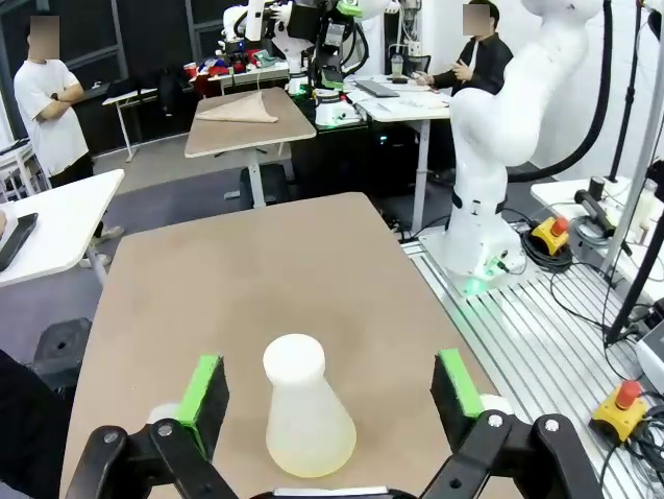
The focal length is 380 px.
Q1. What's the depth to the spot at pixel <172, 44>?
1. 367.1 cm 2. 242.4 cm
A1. 1.

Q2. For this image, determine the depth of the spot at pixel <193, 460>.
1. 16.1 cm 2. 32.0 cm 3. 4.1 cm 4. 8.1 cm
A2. 4.

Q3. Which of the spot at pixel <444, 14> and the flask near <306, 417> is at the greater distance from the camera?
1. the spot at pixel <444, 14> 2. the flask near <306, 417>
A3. 1.

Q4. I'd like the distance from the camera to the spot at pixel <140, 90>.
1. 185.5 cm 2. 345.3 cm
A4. 2.

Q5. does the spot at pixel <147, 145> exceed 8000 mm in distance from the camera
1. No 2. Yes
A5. 1.

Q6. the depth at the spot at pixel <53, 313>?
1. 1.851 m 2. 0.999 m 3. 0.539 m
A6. 1.

